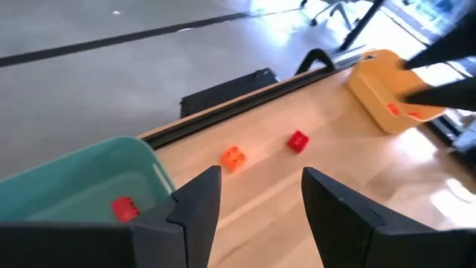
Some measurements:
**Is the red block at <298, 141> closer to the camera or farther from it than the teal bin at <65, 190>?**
farther

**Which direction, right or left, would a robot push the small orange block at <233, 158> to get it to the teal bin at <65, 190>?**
left

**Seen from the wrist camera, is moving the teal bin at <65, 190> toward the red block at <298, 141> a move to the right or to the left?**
right

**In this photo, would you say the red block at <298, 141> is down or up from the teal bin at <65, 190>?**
up

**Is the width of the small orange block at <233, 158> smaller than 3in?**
Yes

